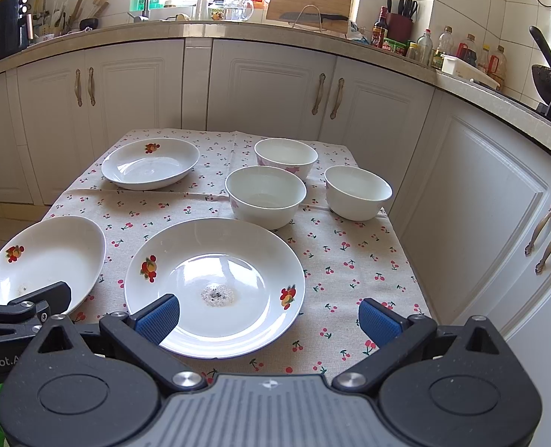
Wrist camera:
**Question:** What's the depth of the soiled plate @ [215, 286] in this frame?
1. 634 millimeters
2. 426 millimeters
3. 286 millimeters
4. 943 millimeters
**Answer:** 3

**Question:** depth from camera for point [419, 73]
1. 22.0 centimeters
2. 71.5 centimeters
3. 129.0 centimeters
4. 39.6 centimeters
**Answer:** 2

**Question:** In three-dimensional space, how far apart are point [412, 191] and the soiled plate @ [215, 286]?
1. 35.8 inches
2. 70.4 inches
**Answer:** 1

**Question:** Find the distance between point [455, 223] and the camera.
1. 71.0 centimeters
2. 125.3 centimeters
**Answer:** 1

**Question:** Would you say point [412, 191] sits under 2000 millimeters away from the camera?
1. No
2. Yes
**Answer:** 2

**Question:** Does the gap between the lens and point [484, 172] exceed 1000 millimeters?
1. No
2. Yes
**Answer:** 1

